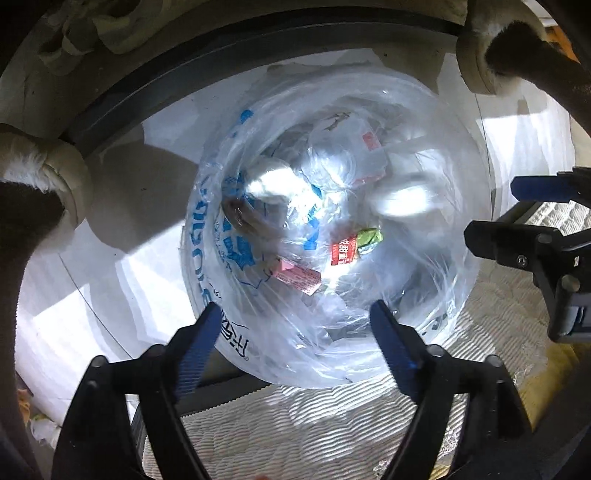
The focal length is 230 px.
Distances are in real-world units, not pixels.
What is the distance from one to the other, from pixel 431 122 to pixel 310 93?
91 mm

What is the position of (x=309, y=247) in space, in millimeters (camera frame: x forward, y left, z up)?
(266, -15, -1)

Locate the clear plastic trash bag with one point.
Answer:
(355, 354)

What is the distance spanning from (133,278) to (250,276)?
185 millimetres

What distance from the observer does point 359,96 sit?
0.117 meters

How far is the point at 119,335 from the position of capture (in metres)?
0.291

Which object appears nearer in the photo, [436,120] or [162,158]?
[436,120]

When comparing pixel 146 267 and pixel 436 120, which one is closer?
pixel 436 120

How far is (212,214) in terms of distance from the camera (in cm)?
13.4

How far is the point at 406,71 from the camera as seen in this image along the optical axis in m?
0.220

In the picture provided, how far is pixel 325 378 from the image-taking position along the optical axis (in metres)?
0.171

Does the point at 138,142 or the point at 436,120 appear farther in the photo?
the point at 138,142

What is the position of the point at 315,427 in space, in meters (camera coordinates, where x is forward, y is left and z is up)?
(0.168, -0.018, -0.173)

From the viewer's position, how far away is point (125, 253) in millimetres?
247

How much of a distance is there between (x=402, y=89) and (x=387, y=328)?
12.6cm

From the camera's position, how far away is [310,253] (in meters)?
0.268

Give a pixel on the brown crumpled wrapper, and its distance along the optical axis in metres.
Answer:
[245, 221], 0.239 metres

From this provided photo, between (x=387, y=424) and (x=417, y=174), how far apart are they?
0.241 meters

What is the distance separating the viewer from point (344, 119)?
172 millimetres
